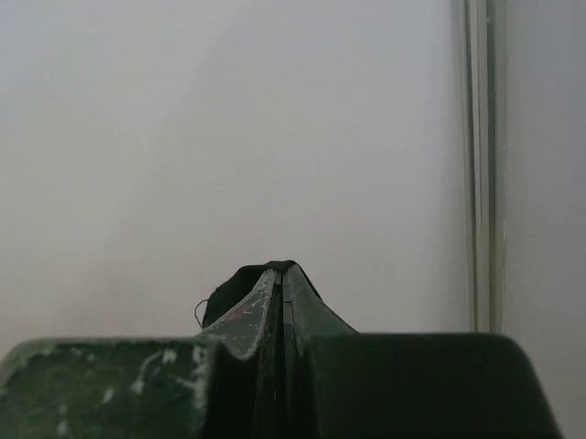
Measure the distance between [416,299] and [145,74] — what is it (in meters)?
0.428

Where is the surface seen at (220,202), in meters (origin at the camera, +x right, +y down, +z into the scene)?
(-0.080, -0.022, 0.396)

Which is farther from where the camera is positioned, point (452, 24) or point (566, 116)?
point (452, 24)

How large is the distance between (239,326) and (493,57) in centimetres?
39.9

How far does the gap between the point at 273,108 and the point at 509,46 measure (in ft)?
0.792

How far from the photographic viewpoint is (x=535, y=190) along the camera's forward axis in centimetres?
36.4

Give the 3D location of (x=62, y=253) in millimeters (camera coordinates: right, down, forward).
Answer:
(-249, 34, 384)

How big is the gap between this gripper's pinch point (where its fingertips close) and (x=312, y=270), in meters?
0.304

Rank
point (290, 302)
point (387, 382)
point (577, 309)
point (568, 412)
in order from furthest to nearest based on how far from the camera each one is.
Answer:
point (568, 412) > point (577, 309) > point (290, 302) > point (387, 382)

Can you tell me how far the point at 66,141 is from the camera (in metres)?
0.345

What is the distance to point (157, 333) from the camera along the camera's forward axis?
1.450 feet

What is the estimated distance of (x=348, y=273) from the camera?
0.460 meters

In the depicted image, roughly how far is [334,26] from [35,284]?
0.419 meters

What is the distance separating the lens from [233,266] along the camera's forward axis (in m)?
0.428

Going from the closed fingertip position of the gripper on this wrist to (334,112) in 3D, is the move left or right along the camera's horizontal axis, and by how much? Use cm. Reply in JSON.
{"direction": "right", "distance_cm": 4.8}

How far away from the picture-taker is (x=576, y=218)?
1.058ft

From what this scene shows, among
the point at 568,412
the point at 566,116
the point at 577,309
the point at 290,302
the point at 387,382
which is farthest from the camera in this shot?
the point at 568,412

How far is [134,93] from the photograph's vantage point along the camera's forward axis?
0.340 metres

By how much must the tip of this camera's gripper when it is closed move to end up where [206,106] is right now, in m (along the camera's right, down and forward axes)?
(-0.082, -0.136, 0.207)

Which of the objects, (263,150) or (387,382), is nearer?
(387,382)

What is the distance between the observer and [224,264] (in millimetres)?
425

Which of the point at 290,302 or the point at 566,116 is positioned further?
the point at 566,116

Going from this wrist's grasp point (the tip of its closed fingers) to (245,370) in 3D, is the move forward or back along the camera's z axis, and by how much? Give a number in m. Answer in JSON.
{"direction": "back", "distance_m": 0.104}

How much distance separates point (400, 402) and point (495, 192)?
45.0 centimetres

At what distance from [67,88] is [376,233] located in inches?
14.26

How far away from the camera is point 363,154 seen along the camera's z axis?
1.328ft

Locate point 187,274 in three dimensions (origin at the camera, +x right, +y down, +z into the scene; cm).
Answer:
(-12.4, 6.1, 42.1)
